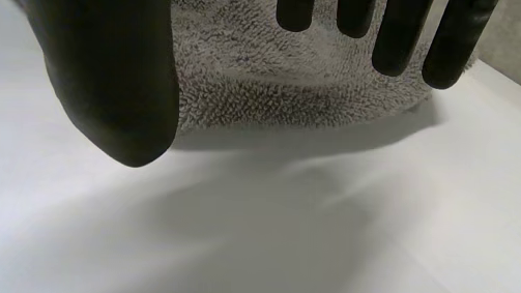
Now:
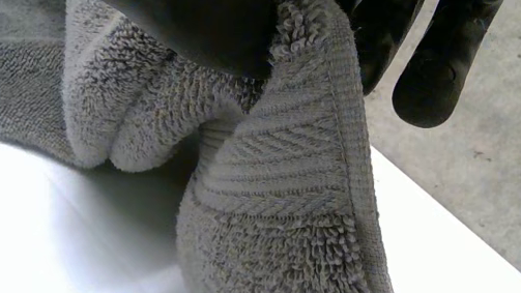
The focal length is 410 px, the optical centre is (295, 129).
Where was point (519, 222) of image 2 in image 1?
out of view
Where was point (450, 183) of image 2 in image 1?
out of view
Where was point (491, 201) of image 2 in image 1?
out of view
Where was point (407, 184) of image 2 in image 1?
out of view
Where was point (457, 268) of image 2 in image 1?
out of view
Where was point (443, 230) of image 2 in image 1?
out of view
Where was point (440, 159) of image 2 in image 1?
out of view
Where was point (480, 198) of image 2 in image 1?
out of view
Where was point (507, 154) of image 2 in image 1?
out of view
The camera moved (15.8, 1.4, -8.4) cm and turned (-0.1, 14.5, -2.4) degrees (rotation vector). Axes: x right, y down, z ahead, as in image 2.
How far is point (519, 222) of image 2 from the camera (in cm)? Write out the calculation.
Match in image 1: out of view, so can't triangulate
Depth by eye: about 64.6 cm
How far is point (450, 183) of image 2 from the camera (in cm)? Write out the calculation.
Match in image 1: out of view, so can't triangulate
Depth by eye: about 68.5 cm
